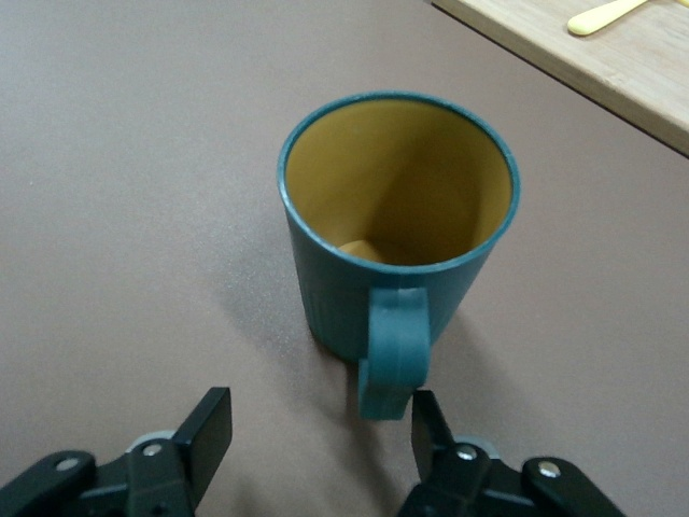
Distance of the cup from the lens in meters? Use a full sentence. From the look of it, the cup is 0.20 meters from the camera.
is it lined up with the cup within 0.05 meters or not No.
